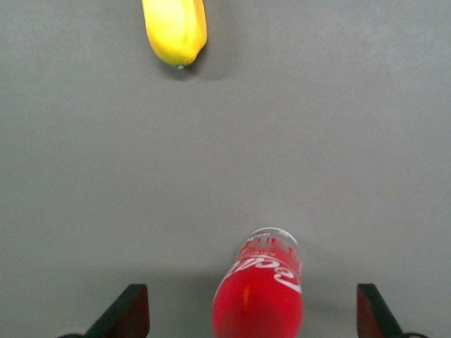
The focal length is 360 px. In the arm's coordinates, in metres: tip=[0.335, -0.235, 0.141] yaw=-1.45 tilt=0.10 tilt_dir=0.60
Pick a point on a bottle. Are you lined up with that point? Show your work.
Bottle: pixel (257, 313)
Spot straight below the gripper: (255, 268)
Gap right in the image ~ 0.004 m
Gap up in the image ~ -0.012 m
Image right, in the arm's axes = (cos(yaw), sin(yaw)) = (cos(-1.45), sin(-1.45)) = (0.121, -0.993)
Image up, in the arm's axes = (-sin(yaw), cos(yaw)) = (0.993, 0.121)
Move = gap right * image right + gap up * image up = 0.004 * (0.121, -0.993) + (-0.012) * (0.993, 0.121) = (-0.011, -0.005) m
New position = tip + move = (0.335, -0.235) + (-0.011, -0.005) = (0.324, -0.240) m
Distance to move = sqrt((-0.011)**2 + (-0.005)**2) = 0.012 m
Lined up (within 0.02 m)? 0.012 < 0.02, so yes
